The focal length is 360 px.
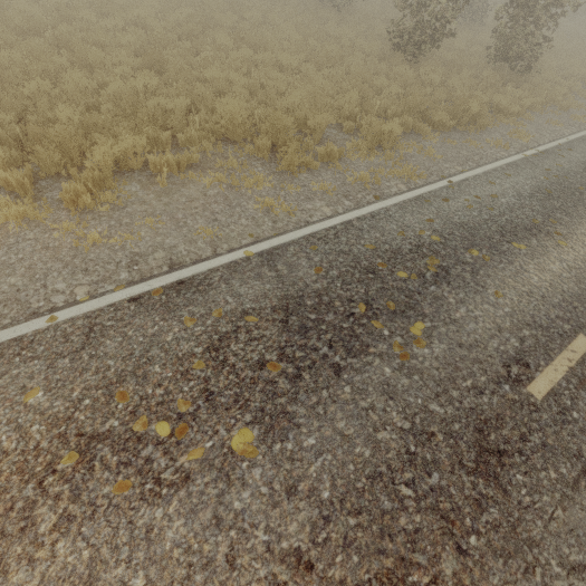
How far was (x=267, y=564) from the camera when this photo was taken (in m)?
2.68

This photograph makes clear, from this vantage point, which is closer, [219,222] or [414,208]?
[219,222]

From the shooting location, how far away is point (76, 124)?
6814 mm

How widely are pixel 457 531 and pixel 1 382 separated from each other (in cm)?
429

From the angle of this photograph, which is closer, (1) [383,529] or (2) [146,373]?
(1) [383,529]

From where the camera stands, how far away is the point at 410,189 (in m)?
7.15

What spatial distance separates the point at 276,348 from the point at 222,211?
2936mm

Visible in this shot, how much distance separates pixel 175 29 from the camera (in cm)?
1173

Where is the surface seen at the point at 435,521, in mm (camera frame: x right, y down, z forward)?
(1208, 1929, 3005)

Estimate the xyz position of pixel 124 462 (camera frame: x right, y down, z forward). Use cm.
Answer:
(-141, 142, 303)

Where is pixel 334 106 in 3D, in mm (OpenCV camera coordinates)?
(1115, -5015, 9548)

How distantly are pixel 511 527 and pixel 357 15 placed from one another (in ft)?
69.5

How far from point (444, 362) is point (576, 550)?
6.23 feet

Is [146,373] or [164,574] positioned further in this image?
[146,373]

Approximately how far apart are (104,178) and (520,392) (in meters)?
6.68

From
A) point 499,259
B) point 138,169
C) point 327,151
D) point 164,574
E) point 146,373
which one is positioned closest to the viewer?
point 164,574

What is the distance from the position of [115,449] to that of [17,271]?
2.90m

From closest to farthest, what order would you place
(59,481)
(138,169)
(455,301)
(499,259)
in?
(59,481) < (455,301) < (499,259) < (138,169)

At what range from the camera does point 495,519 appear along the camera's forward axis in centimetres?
308

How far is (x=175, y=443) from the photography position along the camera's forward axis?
318 centimetres

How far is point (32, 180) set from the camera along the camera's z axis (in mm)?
5634

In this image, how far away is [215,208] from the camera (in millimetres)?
5965

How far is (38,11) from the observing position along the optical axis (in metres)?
11.1
